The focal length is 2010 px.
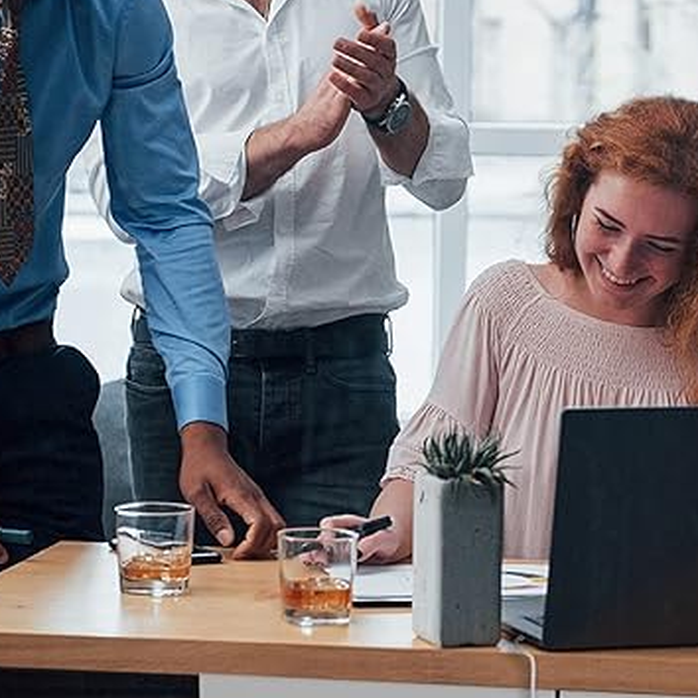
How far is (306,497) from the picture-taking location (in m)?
2.58

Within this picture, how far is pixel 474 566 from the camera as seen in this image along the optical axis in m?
1.61

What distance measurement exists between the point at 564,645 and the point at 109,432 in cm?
219

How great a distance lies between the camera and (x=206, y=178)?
2.58 metres

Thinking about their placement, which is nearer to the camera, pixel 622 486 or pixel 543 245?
pixel 622 486

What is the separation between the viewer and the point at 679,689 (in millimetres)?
1558

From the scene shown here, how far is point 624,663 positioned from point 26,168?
0.94 metres

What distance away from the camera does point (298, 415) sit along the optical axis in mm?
2592

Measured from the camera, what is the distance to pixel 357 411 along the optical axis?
2.63 m

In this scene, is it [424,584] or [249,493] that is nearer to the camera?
[424,584]

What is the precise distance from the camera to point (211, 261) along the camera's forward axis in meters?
2.29

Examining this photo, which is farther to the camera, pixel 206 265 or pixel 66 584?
pixel 206 265

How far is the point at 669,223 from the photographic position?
223cm

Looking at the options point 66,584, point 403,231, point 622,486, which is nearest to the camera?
point 622,486

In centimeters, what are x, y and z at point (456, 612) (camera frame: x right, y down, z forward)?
(9, 21, 160)

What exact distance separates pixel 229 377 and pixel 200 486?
1.58 feet

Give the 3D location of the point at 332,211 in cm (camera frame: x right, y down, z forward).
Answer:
(-2, -18, 269)

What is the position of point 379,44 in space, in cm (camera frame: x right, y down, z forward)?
(4, -37, 243)

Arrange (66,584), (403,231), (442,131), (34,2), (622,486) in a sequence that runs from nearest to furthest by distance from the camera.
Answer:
(622,486) → (66,584) → (34,2) → (442,131) → (403,231)

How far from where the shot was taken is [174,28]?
269 cm

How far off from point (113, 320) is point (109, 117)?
2.42m

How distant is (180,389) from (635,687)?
0.82 metres

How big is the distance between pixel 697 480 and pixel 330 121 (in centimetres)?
108
